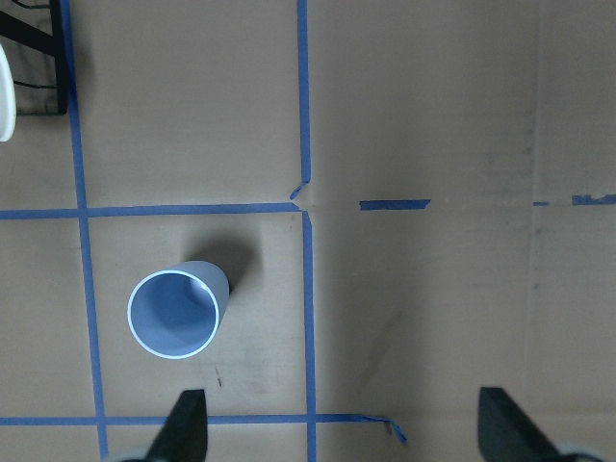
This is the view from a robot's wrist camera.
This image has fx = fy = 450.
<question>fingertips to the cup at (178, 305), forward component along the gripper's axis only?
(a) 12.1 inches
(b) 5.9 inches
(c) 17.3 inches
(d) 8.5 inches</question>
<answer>(a) 12.1 inches</answer>
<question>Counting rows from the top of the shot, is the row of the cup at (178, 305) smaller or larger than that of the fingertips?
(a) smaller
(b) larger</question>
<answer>(a) smaller</answer>
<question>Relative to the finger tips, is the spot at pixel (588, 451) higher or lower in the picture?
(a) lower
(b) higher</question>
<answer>(a) lower</answer>
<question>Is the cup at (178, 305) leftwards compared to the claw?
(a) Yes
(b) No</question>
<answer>(a) Yes</answer>
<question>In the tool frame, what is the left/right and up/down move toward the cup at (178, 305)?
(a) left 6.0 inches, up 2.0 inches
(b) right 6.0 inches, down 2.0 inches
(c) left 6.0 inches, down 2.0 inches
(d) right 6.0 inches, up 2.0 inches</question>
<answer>(c) left 6.0 inches, down 2.0 inches</answer>
